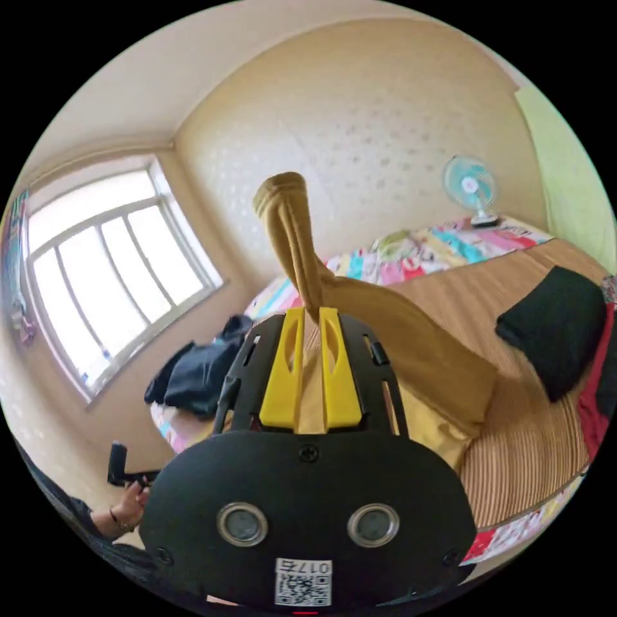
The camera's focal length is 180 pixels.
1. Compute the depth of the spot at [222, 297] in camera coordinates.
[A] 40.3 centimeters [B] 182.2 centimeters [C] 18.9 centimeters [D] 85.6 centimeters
[B] 182.2 centimeters
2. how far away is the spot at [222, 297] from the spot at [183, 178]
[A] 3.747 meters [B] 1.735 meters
[B] 1.735 meters
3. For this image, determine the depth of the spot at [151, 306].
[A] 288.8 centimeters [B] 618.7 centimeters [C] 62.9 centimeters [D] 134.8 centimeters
[D] 134.8 centimeters
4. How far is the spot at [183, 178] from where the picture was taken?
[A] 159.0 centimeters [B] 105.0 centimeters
[A] 159.0 centimeters
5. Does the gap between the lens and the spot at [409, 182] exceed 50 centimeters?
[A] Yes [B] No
[A] Yes
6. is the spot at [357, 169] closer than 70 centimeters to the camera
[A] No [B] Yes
[A] No
